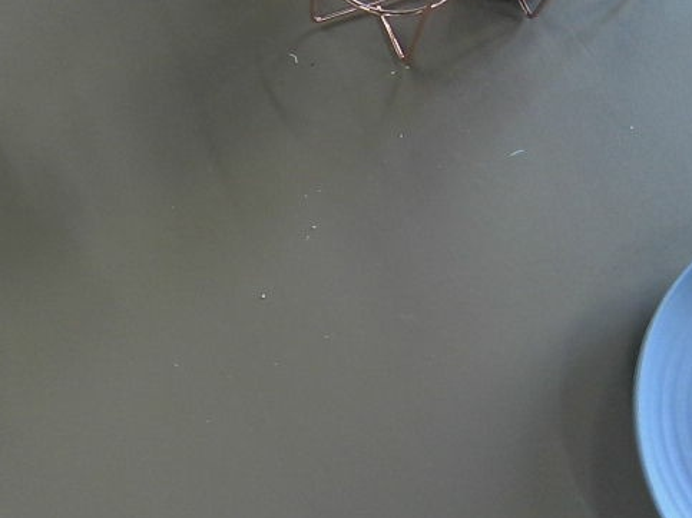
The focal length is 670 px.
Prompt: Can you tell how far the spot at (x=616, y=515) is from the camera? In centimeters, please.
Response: Around 36.7 cm

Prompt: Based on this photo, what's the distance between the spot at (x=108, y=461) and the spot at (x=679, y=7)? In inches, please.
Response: Around 17.6 in

